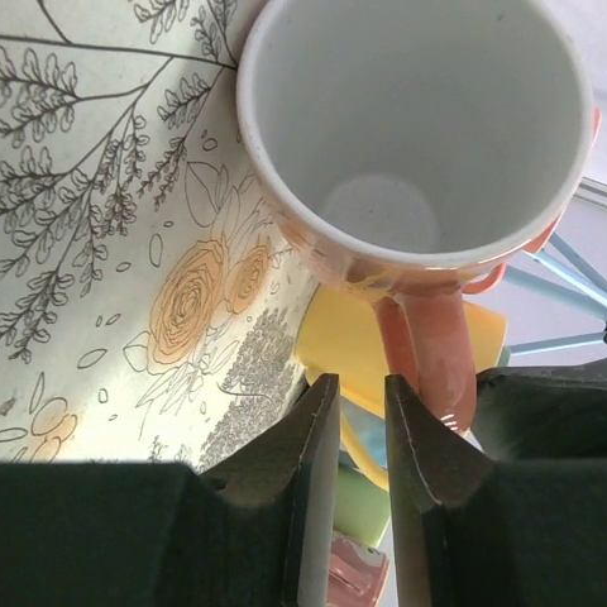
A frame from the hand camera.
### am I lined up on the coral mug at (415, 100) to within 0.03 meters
Nope.

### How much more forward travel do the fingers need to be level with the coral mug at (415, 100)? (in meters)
About 0.070 meters, forward only.

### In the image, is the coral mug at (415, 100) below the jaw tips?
Nope.

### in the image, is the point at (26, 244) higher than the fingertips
Yep.

